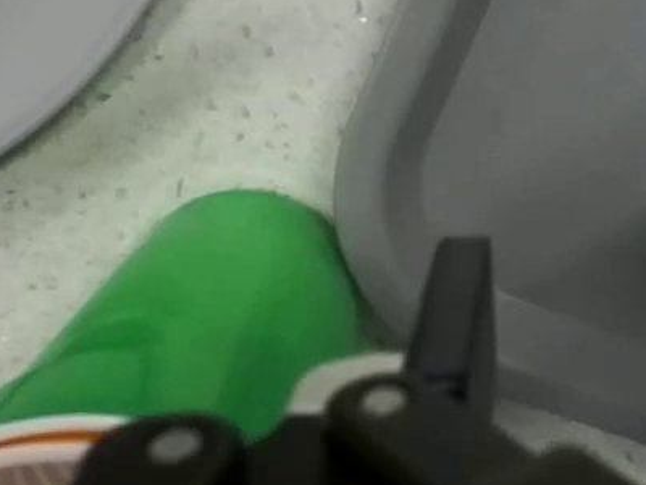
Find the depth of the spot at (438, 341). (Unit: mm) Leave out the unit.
130
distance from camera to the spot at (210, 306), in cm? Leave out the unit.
24.4
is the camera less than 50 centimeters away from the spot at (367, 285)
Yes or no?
Yes
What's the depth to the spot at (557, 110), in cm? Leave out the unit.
29.3
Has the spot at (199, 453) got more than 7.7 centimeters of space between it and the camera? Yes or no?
Yes
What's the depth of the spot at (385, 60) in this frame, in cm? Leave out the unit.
28.1
